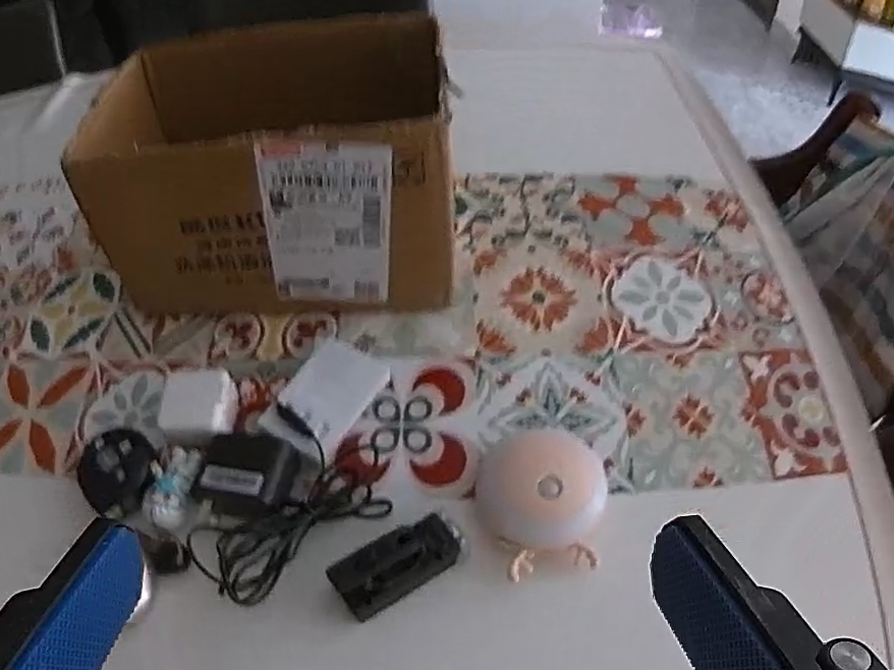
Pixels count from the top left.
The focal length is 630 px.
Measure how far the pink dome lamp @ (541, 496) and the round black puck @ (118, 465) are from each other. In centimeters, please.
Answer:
24.2 centimeters
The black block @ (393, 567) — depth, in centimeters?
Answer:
29.2 centimeters
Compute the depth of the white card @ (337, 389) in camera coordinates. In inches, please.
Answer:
14.8 inches
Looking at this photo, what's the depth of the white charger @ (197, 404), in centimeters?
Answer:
36.4 centimeters
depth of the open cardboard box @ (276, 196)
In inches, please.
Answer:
13.5 inches
